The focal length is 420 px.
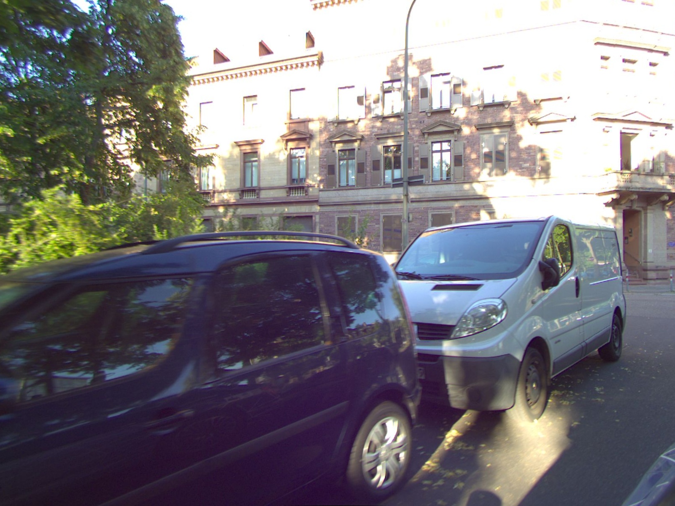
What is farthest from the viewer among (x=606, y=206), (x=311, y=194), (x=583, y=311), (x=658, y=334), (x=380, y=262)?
(x=311, y=194)

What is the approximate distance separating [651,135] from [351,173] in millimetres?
16199

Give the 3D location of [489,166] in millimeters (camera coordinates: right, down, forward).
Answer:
(8208, -4490, 22625)

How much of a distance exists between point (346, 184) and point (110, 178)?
12.6 m

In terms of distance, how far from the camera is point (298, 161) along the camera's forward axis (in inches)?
1038

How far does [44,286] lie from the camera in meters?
1.61

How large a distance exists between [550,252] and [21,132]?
14966 mm

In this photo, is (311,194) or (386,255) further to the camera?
(311,194)

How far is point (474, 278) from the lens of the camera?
4098 mm

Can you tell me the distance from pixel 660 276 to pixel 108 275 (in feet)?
89.2

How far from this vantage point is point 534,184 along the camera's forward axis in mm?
21897

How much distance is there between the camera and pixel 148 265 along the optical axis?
1929 mm

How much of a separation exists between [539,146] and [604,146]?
358cm

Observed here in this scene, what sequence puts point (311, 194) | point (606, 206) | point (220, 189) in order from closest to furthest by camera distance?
1. point (606, 206)
2. point (311, 194)
3. point (220, 189)

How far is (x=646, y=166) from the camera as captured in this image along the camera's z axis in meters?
21.3

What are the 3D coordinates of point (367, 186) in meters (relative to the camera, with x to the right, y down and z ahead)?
(1.77, -3.81, 24.78)

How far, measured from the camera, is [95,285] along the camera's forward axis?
171cm

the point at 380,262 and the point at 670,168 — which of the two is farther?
the point at 670,168

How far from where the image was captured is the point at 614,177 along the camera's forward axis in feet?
67.2

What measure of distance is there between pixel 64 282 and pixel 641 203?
87.2 feet

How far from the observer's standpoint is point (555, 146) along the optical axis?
21.6 meters

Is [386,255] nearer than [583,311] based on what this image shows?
Yes

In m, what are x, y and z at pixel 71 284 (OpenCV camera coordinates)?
(-1.08, 0.12, 1.69)
